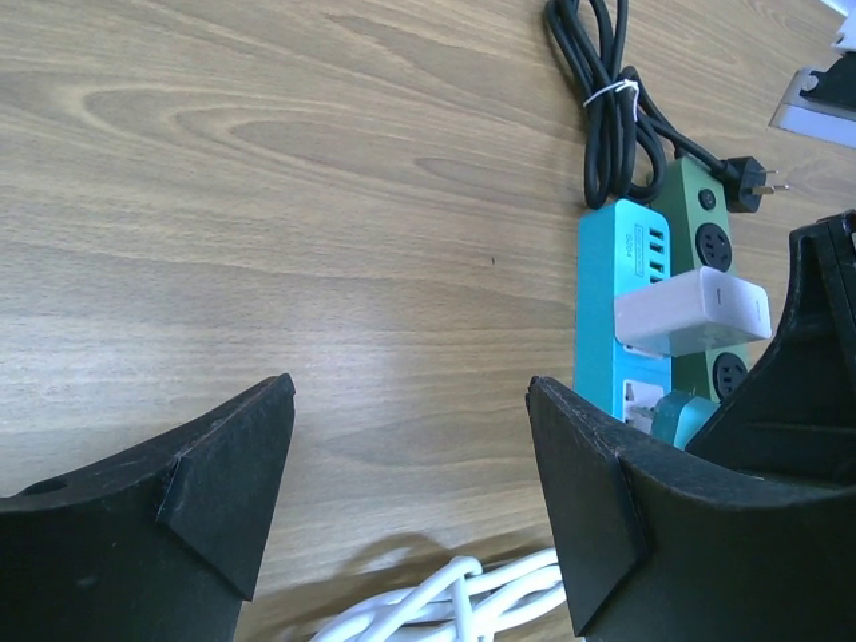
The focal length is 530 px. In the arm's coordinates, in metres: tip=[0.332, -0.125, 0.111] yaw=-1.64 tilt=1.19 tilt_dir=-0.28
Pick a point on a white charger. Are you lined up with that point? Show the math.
White charger: pixel (700, 310)
Going straight down, the gripper lands at: (314, 413)
Gap right in the picture ≈ 0.162 m
Gap up in the picture ≈ 0.047 m
Picture right, in the arm's axes = (cos(yaw), sin(yaw)) = (cos(-1.64), sin(-1.64)) = (-0.069, -0.998)
Picture up, in the arm's axes = (-sin(yaw), cos(yaw)) = (0.998, -0.069)
Move = gap right × picture right + gap up × picture up = 0.162 × (-0.069, -0.998) + 0.047 × (0.998, -0.069) = (0.036, -0.165) m
Goal = tip + move = (0.332, -0.125) + (0.036, -0.165) = (0.368, -0.290) m
Distance to move = √(0.036² + (-0.165)²) = 0.169 m
Lined up (within 0.02 m)? 0.169 ≥ 0.02, so no
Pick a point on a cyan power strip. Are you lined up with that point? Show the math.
Cyan power strip: pixel (625, 241)
Going straight down, the gripper lands at: (314, 413)
Gap right in the picture ≈ 0.172 m
Gap up in the picture ≈ 0.104 m
Picture right, in the arm's axes = (cos(yaw), sin(yaw)) = (cos(-1.64), sin(-1.64)) = (-0.069, -0.998)
Picture up, in the arm's axes = (-sin(yaw), cos(yaw)) = (0.998, -0.069)
Move = gap right × picture right + gap up × picture up = 0.172 × (-0.069, -0.998) + 0.104 × (0.998, -0.069) = (0.092, -0.179) m
Goal = tip + move = (0.332, -0.125) + (0.092, -0.179) = (0.424, -0.304) m
Distance to move = √(0.092² + (-0.179)²) = 0.201 m
Lined up (within 0.02 m)? 0.201 ≥ 0.02, so no
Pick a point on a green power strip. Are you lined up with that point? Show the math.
Green power strip: pixel (690, 201)
Going straight down, the gripper lands at: (314, 413)
Gap right in the picture ≈ 0.238 m
Gap up in the picture ≈ 0.146 m
Picture right, in the arm's axes = (cos(yaw), sin(yaw)) = (cos(-1.64), sin(-1.64)) = (-0.069, -0.998)
Picture up, in the arm's axes = (-sin(yaw), cos(yaw)) = (0.998, -0.069)
Move = gap right × picture right + gap up × picture up = 0.238 × (-0.069, -0.998) + 0.146 × (0.998, -0.069) = (0.129, -0.248) m
Goal = tip + move = (0.332, -0.125) + (0.129, -0.248) = (0.461, -0.373) m
Distance to move = √(0.129² + (-0.248)²) = 0.280 m
Lined up (within 0.02 m)? 0.280 ≥ 0.02, so no
